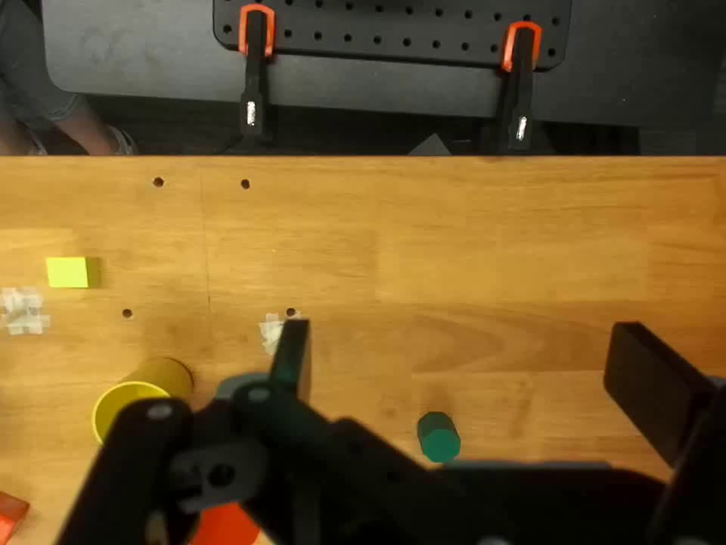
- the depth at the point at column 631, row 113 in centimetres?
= 51
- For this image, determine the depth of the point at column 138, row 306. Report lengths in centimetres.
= 54
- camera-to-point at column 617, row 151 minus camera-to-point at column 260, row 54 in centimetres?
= 73
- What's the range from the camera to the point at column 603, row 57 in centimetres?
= 49
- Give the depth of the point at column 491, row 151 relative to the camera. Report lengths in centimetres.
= 52
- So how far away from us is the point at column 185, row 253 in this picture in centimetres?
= 53
